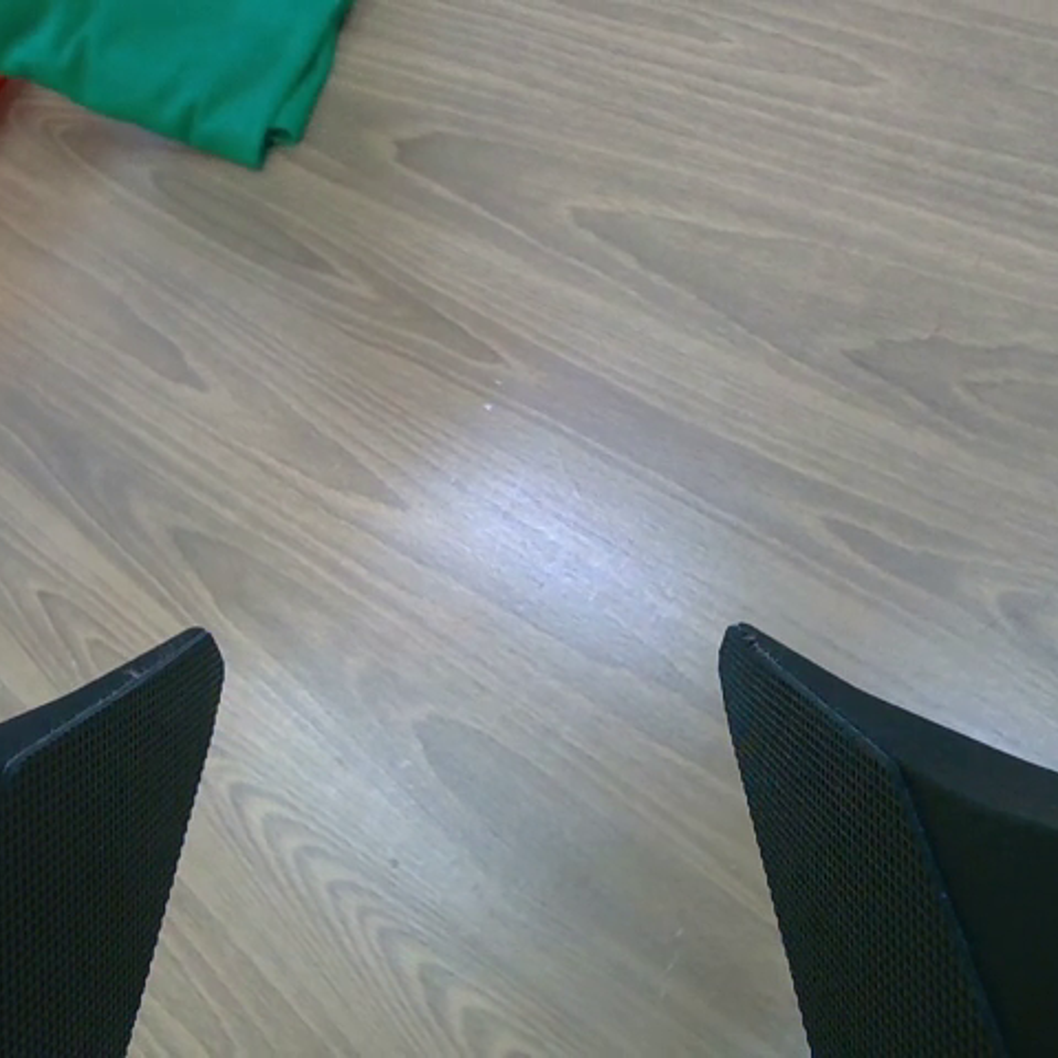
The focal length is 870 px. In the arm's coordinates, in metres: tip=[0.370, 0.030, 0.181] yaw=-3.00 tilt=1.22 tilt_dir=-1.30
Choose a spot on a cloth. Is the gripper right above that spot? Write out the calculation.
Cloth: pixel (221, 76)
Where the gripper would land: (655, 735)
Gap right in the image ≈ -0.192 m
Gap up in the image ≈ 0.338 m
Image right, in the arm's axes = (cos(yaw), sin(yaw)) = (cos(-3.00), sin(-3.00)) = (-0.990, -0.141)
Image up, in the arm's axes = (-sin(yaw), cos(yaw)) = (0.141, -0.990)
Move = gap right · image right + gap up · image up = -0.192 · (-0.990, -0.141) + 0.338 · (0.141, -0.990) = (0.238, -0.308) m
Target = tip + move = (0.370, 0.030) + (0.238, -0.308) = (0.608, -0.278) m
Length of the move = √(0.238² + (-0.308)²) = 0.389 m
Lined up (within 0.02 m)? 0.389 ≥ 0.02, so no
